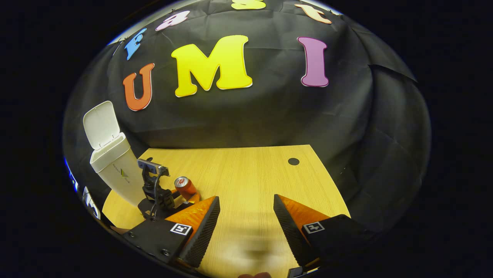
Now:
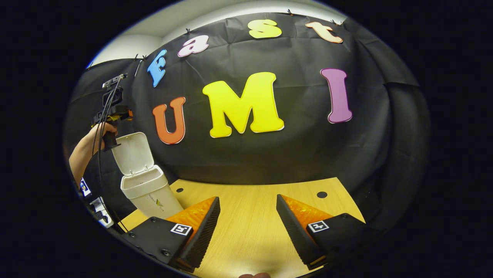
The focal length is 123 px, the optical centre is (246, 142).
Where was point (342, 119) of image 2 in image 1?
[317, 84]
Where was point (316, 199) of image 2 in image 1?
[287, 166]
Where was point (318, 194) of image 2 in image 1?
[289, 161]
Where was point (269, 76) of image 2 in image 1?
[241, 38]
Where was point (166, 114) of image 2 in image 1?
[135, 82]
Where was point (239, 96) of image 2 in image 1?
[207, 56]
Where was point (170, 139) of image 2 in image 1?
[137, 105]
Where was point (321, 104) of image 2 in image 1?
[294, 66]
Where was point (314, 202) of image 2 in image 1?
[285, 169]
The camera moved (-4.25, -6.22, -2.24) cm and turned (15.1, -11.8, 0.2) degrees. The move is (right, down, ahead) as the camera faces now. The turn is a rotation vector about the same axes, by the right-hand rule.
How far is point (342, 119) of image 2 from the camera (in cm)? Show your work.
Match in image 1: (317, 84)
Lens distortion: too large to triangulate
Depth by eye ≈ 43.4 cm
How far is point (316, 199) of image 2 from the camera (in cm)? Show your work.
Match in image 1: (287, 166)
Lens distortion: too large to triangulate
Depth by eye ≈ 44.9 cm
